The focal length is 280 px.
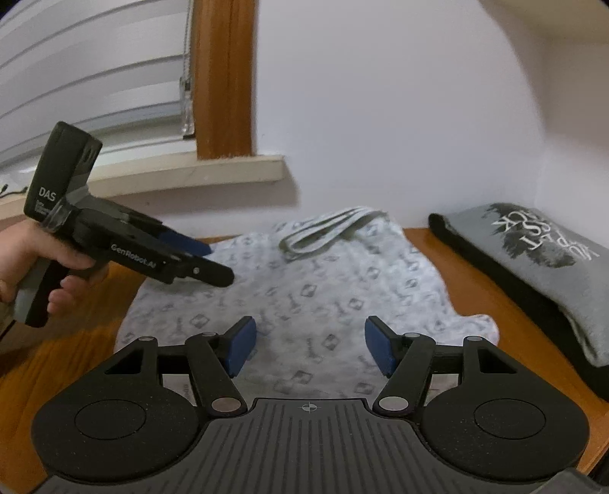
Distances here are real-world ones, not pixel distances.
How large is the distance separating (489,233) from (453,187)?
109 millimetres

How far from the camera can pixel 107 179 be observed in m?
0.30

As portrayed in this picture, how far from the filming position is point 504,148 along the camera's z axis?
1.296 ft

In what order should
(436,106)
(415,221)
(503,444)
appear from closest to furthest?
(503,444), (436,106), (415,221)

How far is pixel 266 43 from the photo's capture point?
0.938ft

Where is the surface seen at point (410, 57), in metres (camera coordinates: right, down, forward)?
(0.141, -0.287, 0.315)

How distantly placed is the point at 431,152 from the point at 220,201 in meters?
0.32

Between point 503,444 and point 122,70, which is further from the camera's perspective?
point 122,70

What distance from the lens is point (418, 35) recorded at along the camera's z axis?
11.71 inches

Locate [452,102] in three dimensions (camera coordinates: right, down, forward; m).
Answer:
(0.215, -0.240, 0.352)

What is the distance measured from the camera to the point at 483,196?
0.43m

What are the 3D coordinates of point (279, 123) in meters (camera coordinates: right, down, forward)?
(-0.042, -0.176, 0.342)

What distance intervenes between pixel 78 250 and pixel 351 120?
0.35 meters

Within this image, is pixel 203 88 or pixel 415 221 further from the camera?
pixel 415 221

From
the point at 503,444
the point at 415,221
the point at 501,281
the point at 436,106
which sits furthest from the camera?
the point at 415,221

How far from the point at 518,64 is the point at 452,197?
30.3cm

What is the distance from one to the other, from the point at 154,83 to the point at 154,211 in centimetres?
21.4

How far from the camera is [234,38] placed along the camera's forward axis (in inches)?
10.58

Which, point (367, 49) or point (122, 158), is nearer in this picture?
point (367, 49)

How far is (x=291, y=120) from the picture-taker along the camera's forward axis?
342 mm

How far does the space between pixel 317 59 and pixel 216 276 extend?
300mm

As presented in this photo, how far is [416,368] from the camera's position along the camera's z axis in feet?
0.24

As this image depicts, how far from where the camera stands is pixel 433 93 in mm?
344
